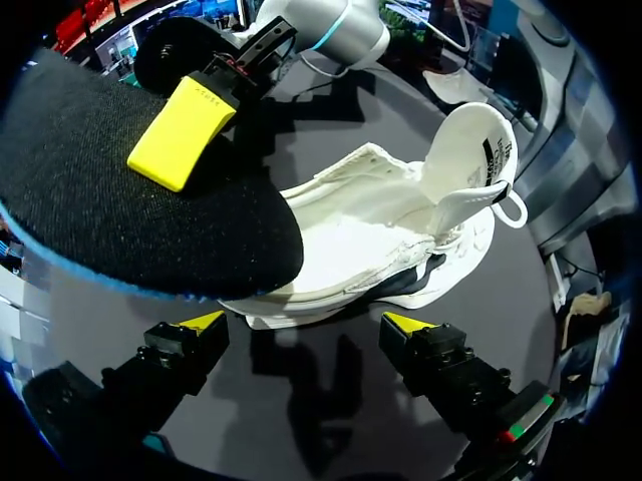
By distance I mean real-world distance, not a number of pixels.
the spot at x=269, y=394 to the spot at x=347, y=320 dist: 10.3cm.
nearer the camera, the spot at x=298, y=149 or the spot at x=347, y=320: The spot at x=347, y=320.
line length the spot at x=209, y=209 to the spot at x=355, y=405: 19.8cm.
range the spot at x=362, y=334 to the spot at x=298, y=149: 24.5cm.
nearer to lens (the spot at x=209, y=209 / the spot at x=362, y=334): The spot at x=209, y=209.
camera-to-spot at x=269, y=394 distance: 15.4cm.
the spot at x=355, y=405 depth estimate: 14.9cm.
the spot at x=315, y=334 depth: 18.1cm.
